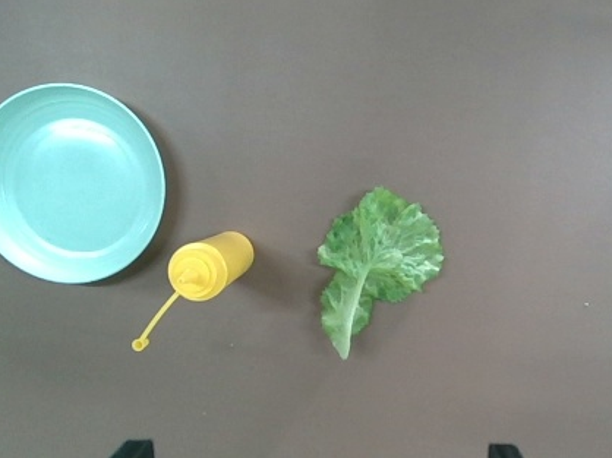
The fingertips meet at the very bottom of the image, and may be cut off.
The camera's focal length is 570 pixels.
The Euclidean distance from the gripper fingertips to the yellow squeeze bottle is 30.9 cm.
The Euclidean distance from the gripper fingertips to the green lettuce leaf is 41.8 cm.
